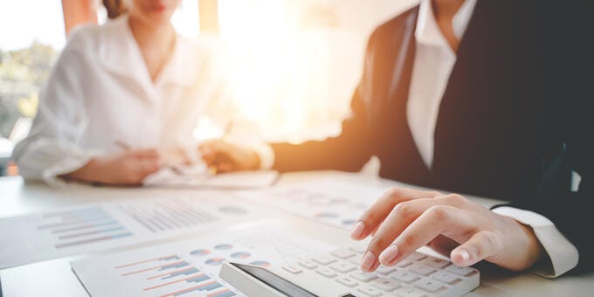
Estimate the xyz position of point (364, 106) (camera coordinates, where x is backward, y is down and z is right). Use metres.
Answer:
(-1.16, -0.12, 0.19)

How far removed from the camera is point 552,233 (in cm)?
45

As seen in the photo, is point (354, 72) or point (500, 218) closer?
point (500, 218)

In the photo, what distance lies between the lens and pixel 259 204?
743 mm

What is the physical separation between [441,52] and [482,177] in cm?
31

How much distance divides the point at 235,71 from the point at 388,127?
2.01 m

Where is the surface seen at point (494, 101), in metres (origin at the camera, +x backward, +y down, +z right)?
(-0.82, -0.09, 0.40)

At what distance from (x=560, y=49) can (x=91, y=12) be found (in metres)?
2.30

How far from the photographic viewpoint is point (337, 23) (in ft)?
9.20

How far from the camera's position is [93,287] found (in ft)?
1.30

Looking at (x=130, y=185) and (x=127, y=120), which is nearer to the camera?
(x=130, y=185)

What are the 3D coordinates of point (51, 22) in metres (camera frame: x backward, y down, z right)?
(-2.24, -0.70, -1.35)

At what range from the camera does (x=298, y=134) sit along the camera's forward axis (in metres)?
2.54

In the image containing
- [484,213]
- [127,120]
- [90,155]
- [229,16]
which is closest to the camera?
[484,213]

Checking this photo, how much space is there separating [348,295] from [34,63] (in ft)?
8.51

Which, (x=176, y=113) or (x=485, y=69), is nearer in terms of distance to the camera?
(x=485, y=69)

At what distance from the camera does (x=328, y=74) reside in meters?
2.82

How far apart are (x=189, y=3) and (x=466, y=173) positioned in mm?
2377

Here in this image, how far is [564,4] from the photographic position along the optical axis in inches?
28.2

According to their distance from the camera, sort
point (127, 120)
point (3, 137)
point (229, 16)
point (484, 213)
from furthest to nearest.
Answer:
point (229, 16)
point (3, 137)
point (127, 120)
point (484, 213)

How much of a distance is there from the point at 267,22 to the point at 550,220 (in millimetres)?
2720

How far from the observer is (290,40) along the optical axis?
2.84 m

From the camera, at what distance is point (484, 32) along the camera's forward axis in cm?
80
